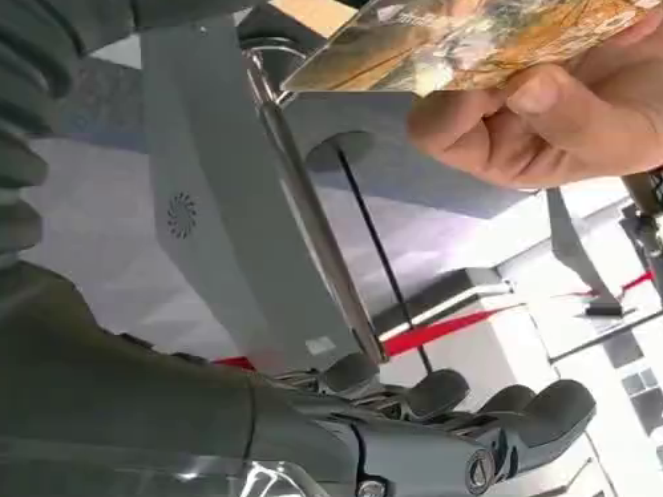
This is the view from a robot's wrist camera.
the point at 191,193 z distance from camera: 118.2 centimeters.
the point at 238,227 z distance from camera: 113.9 centimeters.
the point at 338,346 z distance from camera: 112.2 centimeters.
